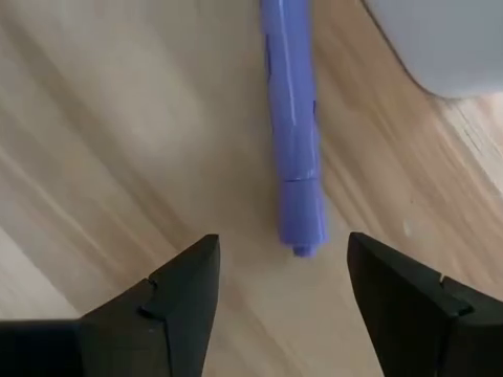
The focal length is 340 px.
Q1. Tell me the sideways offset of the purple marker relative to the end effector. Tell me briefly.
A1. For the purple marker: 0.003m right.

Q2. What vertical jog, in the gripper's own frame, puts the fingertips in line with the purple marker? Tell me briefly.
A2. 0.029m up in the tool frame.

Q3. How far back from the lens is the purple marker? Tell me briefly.
A3. About 0.124m.

